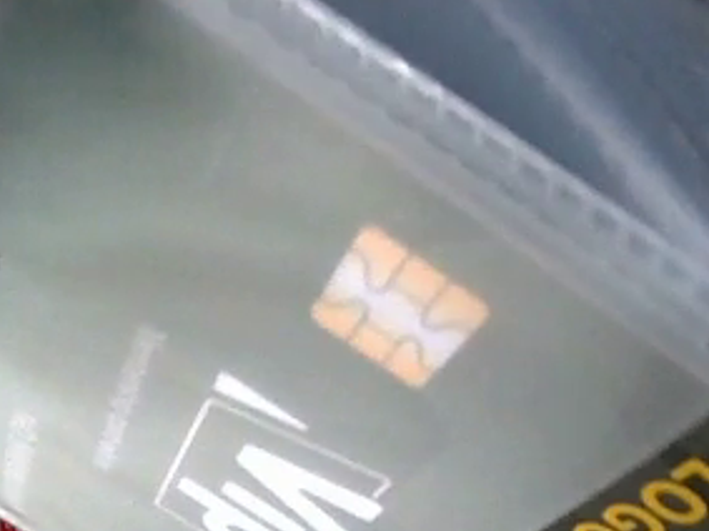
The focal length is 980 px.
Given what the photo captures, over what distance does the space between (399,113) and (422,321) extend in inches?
0.55

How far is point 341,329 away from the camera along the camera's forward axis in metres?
0.062

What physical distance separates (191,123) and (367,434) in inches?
1.01

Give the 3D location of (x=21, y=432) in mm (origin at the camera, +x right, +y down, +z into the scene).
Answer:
(-28, 14, 86)

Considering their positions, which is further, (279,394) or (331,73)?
(279,394)

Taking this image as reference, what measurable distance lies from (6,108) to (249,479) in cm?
3.5

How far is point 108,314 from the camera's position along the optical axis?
70 mm

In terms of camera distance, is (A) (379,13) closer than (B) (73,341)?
Yes

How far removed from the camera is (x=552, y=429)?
0.193 feet

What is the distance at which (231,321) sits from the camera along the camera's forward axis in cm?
6.6

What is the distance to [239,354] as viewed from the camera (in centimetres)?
6.8

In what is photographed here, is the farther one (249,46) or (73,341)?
(73,341)

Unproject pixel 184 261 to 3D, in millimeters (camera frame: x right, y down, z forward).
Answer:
(-10, 0, 63)

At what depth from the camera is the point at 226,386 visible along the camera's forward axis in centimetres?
7.1

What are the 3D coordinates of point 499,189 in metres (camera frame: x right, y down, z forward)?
(0.007, -0.004, 0.050)

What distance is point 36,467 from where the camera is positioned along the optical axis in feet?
0.295

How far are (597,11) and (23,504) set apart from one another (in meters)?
0.072

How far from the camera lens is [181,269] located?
64 mm

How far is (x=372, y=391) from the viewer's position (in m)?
0.065
